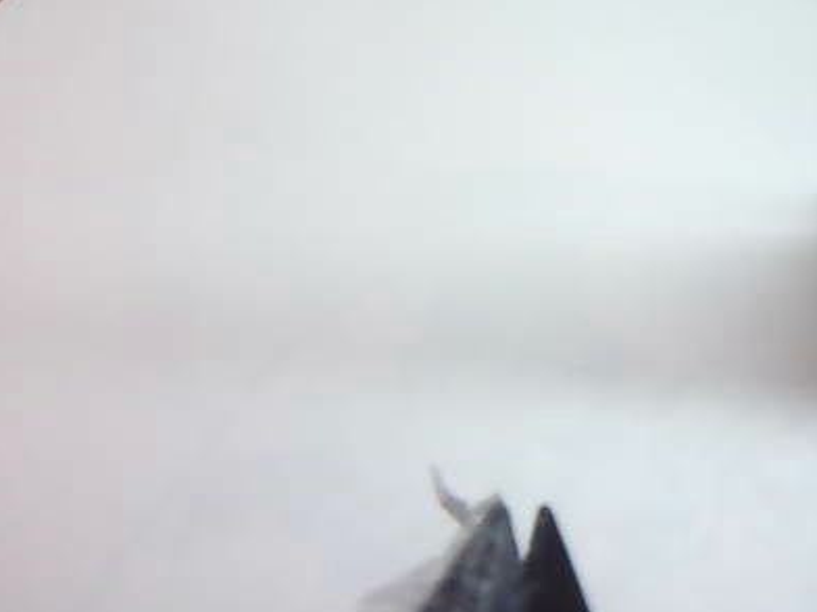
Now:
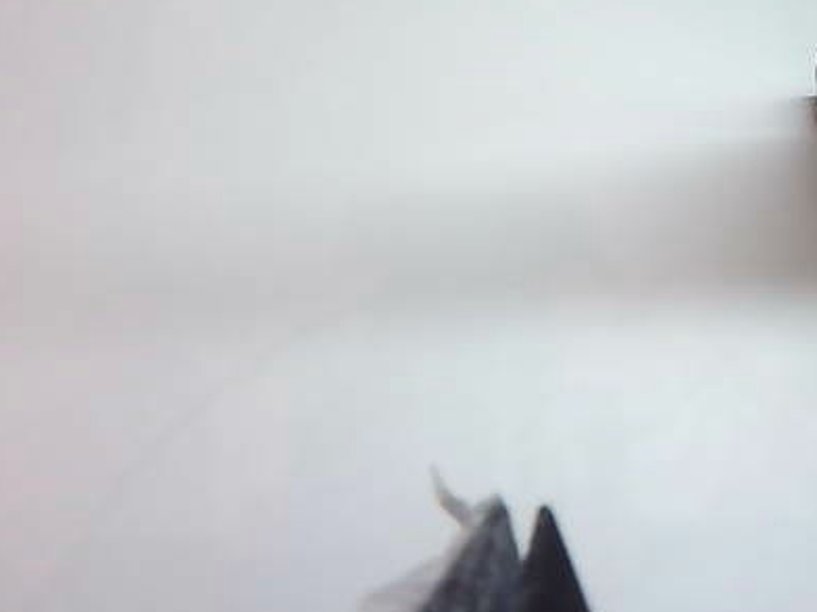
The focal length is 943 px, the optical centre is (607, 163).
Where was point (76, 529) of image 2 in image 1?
[149, 566]
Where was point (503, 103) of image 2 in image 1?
[558, 172]
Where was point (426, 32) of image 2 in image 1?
[492, 90]
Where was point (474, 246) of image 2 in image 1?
[520, 321]
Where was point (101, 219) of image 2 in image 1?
[185, 258]
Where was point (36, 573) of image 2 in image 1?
[113, 604]
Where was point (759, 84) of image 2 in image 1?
[803, 176]
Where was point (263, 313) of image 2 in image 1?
[325, 369]
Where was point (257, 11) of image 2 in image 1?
[338, 53]
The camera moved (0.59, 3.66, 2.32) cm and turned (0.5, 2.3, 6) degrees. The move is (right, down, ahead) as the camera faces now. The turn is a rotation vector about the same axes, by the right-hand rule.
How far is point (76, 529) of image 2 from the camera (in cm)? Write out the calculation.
Same point in image 1: (149, 566)
Lens distortion: small
Without the rotation = (149, 566) rotated by (-0.5, -2.3, -6) degrees = (146, 633)
Parallax in y = 633 - 529 = 104 px
Pixels from centre = 633 - 163 = 470 px
Depth = (focal length * move down - pixels from centre * move ahead) / parallax = (943 * 3.66 - 470 * 2.32) / 104 = (3451.38 - 1090.4) / 104 = 2360.98 / 104 = 22.7 cm
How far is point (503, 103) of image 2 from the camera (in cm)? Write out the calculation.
Same point in image 1: (558, 172)
Lens distortion: small
Without the rotation = (558, 172) rotated by (-0.5, -2.3, -6) degrees = (522, 187)
Parallax in y = 187 - 103 = 84 px
Pixels from centre = 187 - 163 = 24 px
Depth = (focal length * move down - pixels from centre * move ahead) / parallax = (943 * 3.66 - 24 * 2.32) / 84 = (3451.38 - 55.68) / 84 = 3395.7 / 84 = 40.4 cm
